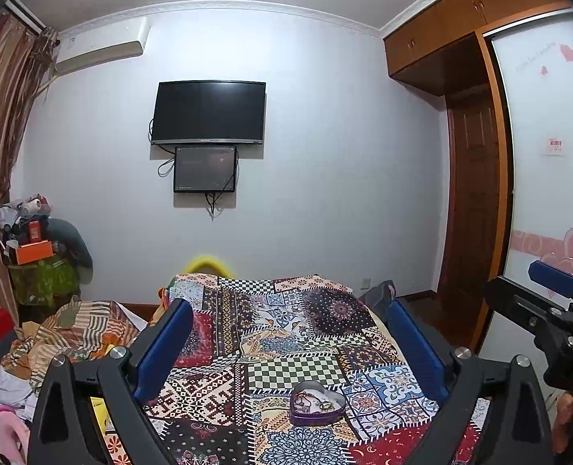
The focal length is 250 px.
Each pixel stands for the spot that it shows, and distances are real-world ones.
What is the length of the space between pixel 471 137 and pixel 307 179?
60.83 inches

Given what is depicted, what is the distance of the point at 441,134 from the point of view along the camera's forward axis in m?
1.90

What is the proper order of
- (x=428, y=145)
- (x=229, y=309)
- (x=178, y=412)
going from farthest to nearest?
(x=428, y=145), (x=229, y=309), (x=178, y=412)

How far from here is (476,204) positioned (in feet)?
5.26

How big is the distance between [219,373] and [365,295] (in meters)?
1.50

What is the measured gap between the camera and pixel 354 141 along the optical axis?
1.71m

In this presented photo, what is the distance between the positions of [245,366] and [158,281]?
1.33m

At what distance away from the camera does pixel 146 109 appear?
1324 mm

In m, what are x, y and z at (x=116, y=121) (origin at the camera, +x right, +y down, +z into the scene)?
(-1.186, -0.767, 1.277)

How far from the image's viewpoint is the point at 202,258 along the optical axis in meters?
1.58

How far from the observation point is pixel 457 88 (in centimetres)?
152.6

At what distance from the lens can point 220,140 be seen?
142.5cm

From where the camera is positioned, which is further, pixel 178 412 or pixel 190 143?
pixel 190 143

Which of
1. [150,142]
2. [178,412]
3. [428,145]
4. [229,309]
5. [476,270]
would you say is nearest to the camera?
[178,412]

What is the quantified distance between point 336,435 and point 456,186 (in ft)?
7.40

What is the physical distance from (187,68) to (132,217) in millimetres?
1107

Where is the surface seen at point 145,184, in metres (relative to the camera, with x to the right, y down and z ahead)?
(-0.935, -0.319, 1.412)

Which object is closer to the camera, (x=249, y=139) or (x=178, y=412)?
(x=178, y=412)

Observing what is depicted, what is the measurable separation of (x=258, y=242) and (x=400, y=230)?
1.19m

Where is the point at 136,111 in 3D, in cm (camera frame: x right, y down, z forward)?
(-103.2, -83.2, 130.7)

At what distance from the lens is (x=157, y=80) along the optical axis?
130.0 cm

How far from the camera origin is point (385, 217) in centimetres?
187.3
